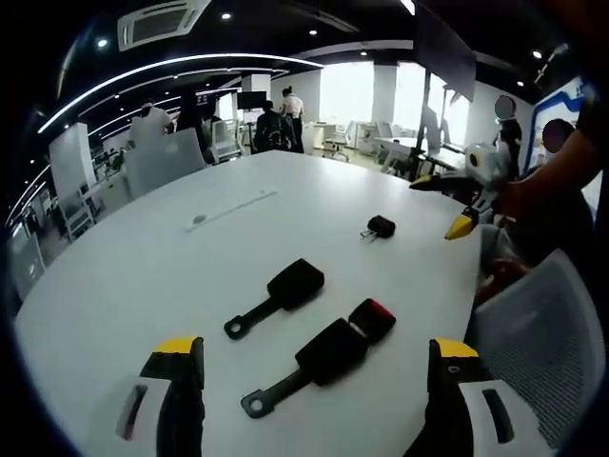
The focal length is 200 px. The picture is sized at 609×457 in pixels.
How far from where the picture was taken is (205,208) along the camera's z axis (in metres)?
0.504

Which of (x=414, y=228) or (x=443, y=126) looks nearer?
(x=414, y=228)

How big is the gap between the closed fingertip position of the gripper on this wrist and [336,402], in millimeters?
123

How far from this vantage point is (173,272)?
1.014 ft

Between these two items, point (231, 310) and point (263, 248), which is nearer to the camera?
point (231, 310)

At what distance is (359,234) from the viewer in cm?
40.9

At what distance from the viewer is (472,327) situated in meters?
0.228

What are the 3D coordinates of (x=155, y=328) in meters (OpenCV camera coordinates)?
(-0.241, 0.128, 0.215)

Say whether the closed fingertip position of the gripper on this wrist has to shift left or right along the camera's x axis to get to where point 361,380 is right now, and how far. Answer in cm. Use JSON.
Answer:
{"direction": "right", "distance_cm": 4.9}

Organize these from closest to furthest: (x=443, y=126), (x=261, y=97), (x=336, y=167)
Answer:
(x=336, y=167) < (x=443, y=126) < (x=261, y=97)

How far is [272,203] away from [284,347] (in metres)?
0.387

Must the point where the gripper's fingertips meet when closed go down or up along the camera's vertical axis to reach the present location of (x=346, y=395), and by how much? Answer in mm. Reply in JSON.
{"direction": "down", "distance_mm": 105}

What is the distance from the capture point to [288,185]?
24.55 inches

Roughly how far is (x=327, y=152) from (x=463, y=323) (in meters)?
4.350

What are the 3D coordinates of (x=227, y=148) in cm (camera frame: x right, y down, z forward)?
(-127.0, -141.0, 251.9)

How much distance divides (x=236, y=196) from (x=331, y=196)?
28.0cm

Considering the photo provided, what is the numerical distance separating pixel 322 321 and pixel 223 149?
2.984 meters

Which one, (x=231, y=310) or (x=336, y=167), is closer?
(x=231, y=310)

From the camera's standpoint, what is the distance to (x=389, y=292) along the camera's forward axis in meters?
0.288

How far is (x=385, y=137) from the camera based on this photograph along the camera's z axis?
2475 mm

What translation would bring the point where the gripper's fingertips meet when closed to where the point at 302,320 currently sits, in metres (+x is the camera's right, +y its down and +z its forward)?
(-0.020, 0.042, 0.138)

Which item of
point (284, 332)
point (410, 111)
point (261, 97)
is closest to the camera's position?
point (284, 332)

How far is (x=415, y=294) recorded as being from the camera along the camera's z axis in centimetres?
28.3

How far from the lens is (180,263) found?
330 mm

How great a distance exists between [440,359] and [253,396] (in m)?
0.189

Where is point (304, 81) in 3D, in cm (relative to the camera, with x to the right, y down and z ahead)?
(-31.6, -482.5, 453.9)

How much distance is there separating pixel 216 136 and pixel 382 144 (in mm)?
2242
